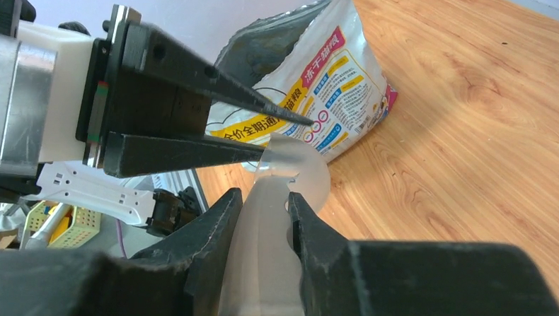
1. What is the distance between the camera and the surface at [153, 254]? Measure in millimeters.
74
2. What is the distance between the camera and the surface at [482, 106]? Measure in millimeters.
482
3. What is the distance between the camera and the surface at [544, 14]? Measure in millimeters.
491
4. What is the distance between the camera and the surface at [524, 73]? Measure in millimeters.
470
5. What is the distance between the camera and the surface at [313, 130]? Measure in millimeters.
453
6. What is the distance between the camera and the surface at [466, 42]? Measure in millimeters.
538
